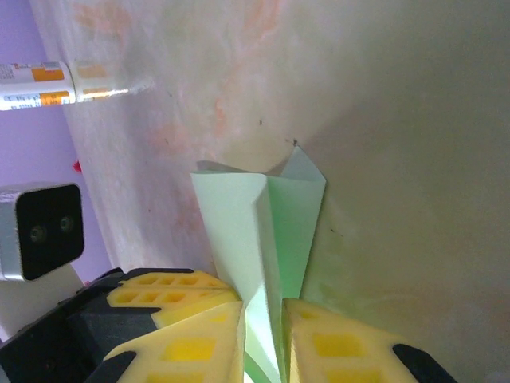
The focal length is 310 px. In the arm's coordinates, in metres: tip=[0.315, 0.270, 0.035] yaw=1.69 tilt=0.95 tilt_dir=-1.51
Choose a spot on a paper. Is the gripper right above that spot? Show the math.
Paper: at (259, 232)
Where the gripper would land: (315, 284)
Error right in the image: about -0.023 m
Error up in the image: about 0.013 m
Image right, in the arm's axes = (cos(yaw), sin(yaw)) = (cos(1.69), sin(1.69)) = (-0.119, 0.993)
Image up, in the arm's axes = (-sin(yaw), cos(yaw)) = (-0.993, -0.119)
Move = error right * image right + error up * image up = -0.023 * (-0.119, 0.993) + 0.013 * (-0.993, -0.119) = (-0.010, -0.024) m
New position = tip + move = (0.315, 0.270) + (-0.010, -0.024) = (0.305, 0.246) m
Distance to move = sqrt((-0.010)^2 + (-0.024)^2) = 0.026 m
Lined up (within 0.02 m)? 0.026 >= 0.02, so no
